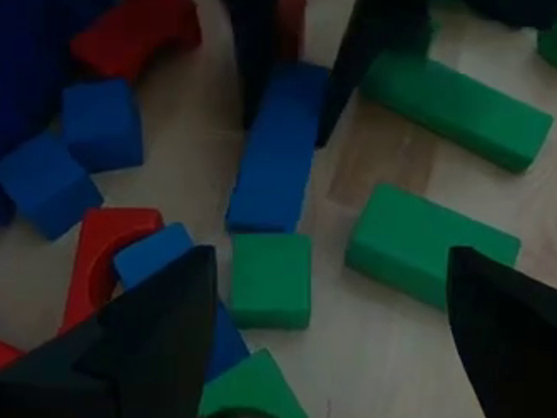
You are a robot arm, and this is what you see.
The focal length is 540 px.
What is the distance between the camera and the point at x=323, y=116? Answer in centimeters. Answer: 24.4 cm
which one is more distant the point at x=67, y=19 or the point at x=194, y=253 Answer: The point at x=67, y=19
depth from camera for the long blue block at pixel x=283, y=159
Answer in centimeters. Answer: 23.5 cm
